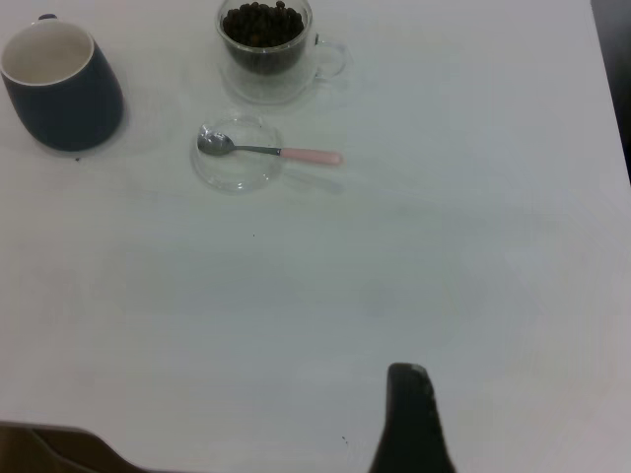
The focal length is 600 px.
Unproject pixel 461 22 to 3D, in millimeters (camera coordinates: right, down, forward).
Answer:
(161, -235, 646)

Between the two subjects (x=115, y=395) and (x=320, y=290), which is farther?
(x=320, y=290)

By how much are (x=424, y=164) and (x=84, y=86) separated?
0.304 m

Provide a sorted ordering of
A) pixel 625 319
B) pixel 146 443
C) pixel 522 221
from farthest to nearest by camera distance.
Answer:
pixel 522 221
pixel 625 319
pixel 146 443

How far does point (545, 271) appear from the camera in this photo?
50.6 centimetres

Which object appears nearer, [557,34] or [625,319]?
[625,319]

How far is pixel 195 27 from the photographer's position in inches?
25.23

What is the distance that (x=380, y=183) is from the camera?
548 mm

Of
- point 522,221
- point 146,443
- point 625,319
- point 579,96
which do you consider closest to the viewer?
point 146,443

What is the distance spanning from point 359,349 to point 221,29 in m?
0.308

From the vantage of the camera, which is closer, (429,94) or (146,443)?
(146,443)

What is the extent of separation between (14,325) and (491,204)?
1.356ft

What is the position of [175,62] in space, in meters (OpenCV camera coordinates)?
(-0.139, -0.184, 0.617)

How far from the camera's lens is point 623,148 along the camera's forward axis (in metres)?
0.624

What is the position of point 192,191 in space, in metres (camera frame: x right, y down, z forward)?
(-0.107, -0.046, 0.543)

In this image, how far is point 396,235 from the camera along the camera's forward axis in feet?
1.714

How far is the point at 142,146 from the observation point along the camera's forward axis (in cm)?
56.7

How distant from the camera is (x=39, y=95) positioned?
1.634ft

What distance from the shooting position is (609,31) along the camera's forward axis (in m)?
0.812

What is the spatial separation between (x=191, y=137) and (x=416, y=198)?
0.219m

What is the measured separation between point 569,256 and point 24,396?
1.479 feet

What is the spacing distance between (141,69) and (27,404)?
34.0 cm

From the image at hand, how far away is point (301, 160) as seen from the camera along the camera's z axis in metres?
0.560
